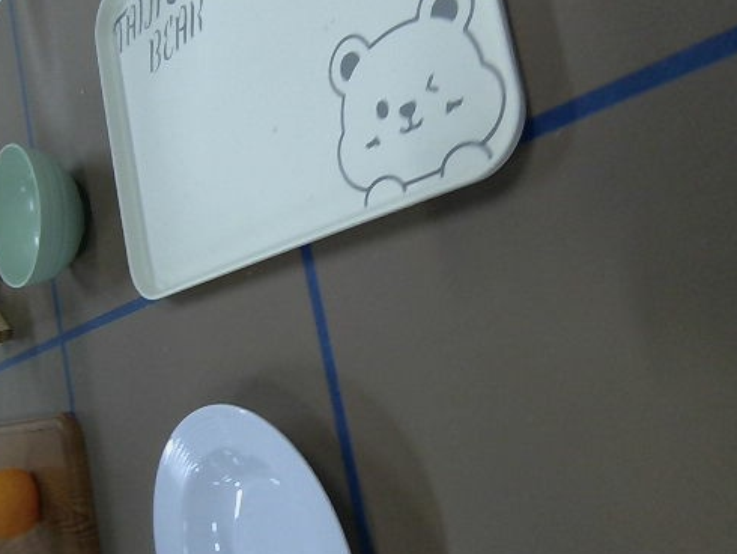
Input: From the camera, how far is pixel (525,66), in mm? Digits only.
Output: 329
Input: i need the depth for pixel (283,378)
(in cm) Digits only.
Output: 46.1
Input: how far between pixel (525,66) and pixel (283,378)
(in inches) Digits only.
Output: 9.8
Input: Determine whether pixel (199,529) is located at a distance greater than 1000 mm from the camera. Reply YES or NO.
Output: NO
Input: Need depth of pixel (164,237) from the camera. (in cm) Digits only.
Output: 55.3
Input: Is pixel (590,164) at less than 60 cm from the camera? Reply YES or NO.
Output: YES
